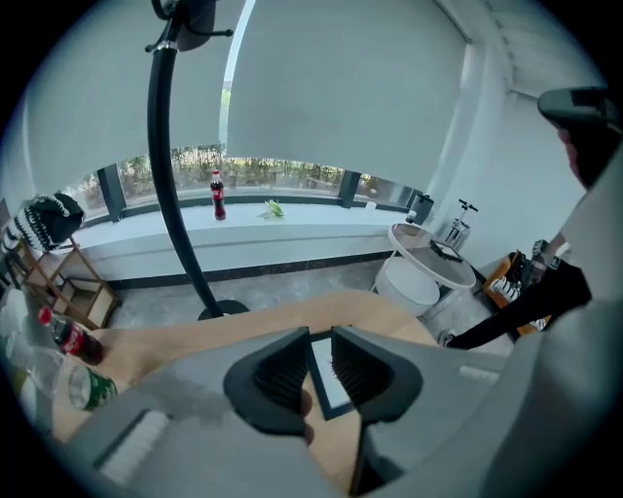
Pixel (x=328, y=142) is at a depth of 71.8 cm.
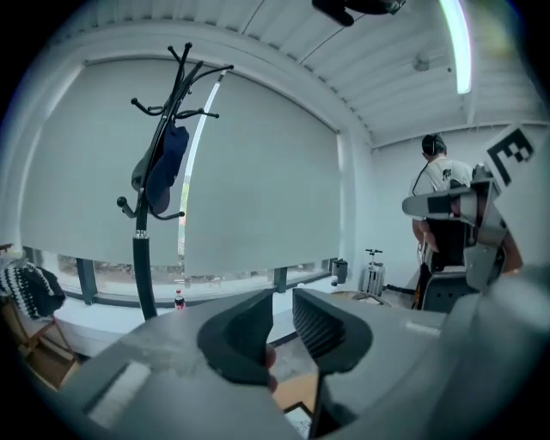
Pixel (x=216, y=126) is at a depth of 81.3 cm.
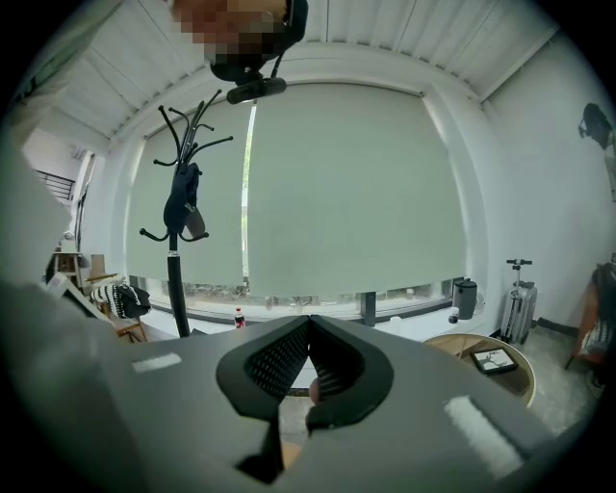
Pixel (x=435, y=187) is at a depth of 88.7 cm.
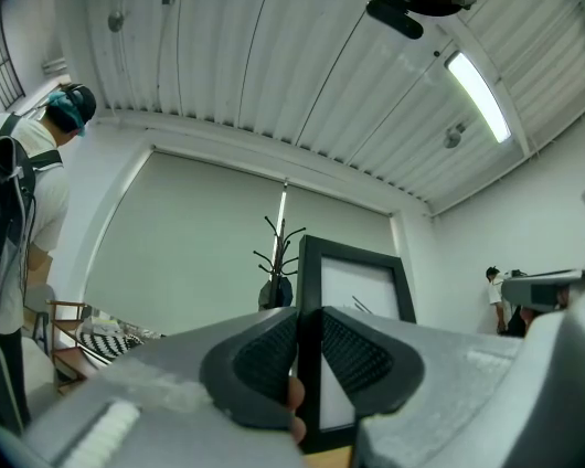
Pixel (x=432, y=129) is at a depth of 130.6 cm.
